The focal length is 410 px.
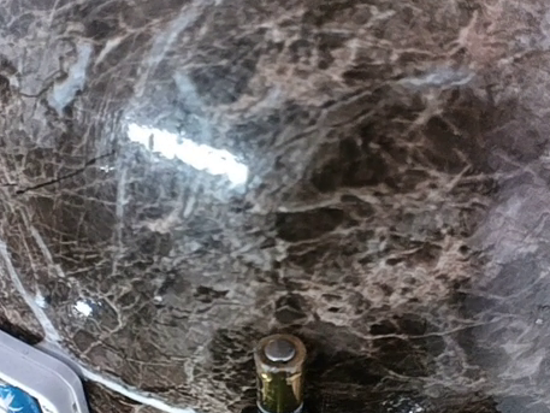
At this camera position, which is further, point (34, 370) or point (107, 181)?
point (34, 370)

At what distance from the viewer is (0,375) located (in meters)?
0.095

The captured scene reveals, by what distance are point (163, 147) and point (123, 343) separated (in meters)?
0.055

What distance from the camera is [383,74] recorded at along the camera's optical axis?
55 millimetres

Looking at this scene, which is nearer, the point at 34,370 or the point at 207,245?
the point at 207,245

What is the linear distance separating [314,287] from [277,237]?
0.040 feet

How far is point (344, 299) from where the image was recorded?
75 millimetres

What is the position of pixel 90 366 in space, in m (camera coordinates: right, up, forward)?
(-0.053, -0.046, 0.104)

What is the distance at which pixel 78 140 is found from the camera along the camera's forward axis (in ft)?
0.231

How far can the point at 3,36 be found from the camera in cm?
6.3

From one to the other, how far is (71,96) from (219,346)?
0.060 metres

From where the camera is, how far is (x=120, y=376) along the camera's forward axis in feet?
0.336

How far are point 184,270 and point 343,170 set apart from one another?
0.037m

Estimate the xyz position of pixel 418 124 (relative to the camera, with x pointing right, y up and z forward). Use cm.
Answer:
(2.1, 1.2, 5.8)

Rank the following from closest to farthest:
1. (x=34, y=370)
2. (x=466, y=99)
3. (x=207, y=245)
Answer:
(x=466, y=99) → (x=207, y=245) → (x=34, y=370)

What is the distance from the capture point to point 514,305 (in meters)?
0.068

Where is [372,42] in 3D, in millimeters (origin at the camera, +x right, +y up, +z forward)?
(14, 23, 54)

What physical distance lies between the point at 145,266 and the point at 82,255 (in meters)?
0.016

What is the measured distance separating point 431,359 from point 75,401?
0.330 ft

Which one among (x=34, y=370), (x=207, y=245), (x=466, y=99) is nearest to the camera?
(x=466, y=99)

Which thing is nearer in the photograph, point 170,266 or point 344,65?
point 344,65

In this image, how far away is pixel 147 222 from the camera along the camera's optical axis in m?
0.075

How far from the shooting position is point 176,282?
0.266 feet
